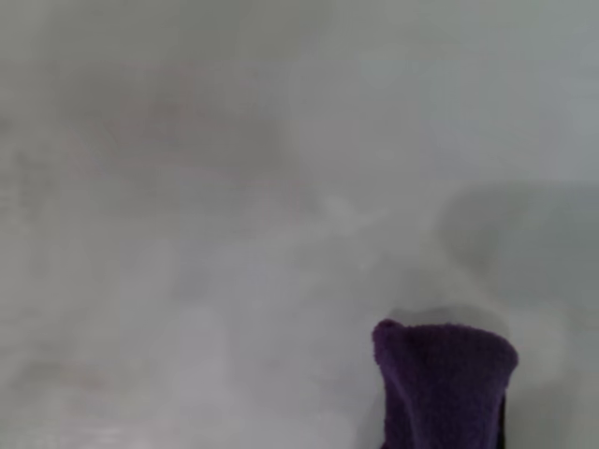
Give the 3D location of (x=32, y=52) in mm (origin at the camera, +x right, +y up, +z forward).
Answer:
(-129, 82, 270)

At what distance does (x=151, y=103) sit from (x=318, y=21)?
8.7 cm

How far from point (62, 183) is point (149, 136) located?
4.5cm

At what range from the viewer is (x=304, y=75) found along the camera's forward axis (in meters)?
0.267

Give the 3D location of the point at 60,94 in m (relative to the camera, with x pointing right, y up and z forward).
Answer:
(-0.115, 0.062, 0.267)

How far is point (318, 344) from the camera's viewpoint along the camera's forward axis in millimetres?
255

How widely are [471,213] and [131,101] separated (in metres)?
0.166

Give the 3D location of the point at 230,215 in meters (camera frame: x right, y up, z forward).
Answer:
(-0.034, 0.005, 0.258)

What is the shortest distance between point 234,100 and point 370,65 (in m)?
0.066

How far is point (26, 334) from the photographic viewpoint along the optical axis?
0.258m

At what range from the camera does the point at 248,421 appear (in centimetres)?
25.9

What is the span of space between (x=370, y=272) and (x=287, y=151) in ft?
0.222

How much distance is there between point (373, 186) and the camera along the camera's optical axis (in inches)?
10.29

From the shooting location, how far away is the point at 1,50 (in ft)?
0.884

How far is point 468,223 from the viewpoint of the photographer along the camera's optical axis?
262mm

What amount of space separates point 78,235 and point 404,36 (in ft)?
0.581

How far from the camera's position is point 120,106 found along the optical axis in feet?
0.867

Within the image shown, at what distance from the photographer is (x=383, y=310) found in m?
0.258
